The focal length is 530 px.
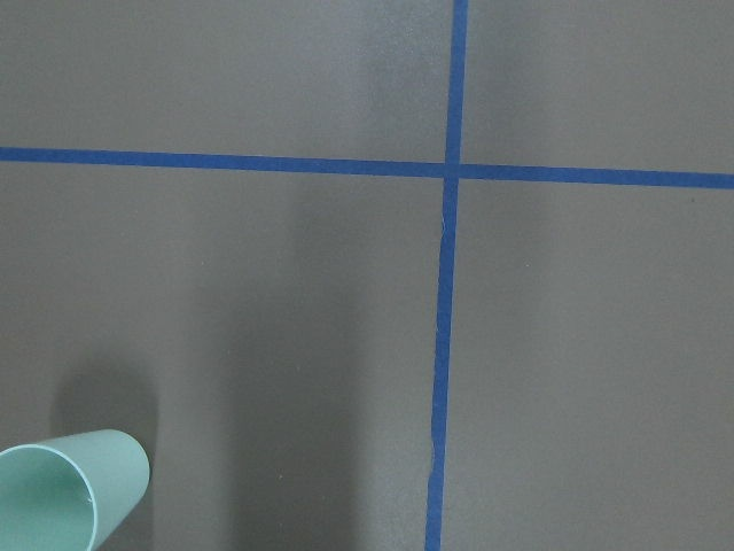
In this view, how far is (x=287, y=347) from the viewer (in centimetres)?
36.7

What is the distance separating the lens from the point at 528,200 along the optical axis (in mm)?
364

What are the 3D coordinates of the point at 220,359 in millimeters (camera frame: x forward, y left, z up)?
(368, 102, -60)

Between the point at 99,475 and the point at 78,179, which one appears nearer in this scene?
the point at 99,475

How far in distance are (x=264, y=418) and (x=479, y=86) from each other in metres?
0.27

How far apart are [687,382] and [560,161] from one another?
17.1 centimetres

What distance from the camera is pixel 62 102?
383mm

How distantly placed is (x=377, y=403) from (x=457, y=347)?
6.6cm

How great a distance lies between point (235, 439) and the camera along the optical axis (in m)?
0.36

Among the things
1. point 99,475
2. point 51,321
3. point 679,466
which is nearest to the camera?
point 99,475

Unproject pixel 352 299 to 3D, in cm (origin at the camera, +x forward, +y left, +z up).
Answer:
(36.6, 1.0, -1.8)

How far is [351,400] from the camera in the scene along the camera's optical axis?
36.3 cm

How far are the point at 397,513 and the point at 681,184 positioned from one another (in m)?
0.29

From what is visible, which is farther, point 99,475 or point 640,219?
point 640,219

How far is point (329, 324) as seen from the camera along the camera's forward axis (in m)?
0.37

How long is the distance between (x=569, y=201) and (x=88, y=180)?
0.34 m

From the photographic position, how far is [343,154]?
1.219ft

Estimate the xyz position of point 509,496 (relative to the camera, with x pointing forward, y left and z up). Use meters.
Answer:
(0.355, -0.096, -0.149)

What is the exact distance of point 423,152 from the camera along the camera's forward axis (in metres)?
0.37

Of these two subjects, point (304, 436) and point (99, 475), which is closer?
point (99, 475)

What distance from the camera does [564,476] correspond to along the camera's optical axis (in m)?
0.35

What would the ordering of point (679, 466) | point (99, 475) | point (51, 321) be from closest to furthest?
point (99, 475) < point (679, 466) < point (51, 321)

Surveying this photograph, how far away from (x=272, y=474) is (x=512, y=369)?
179 mm
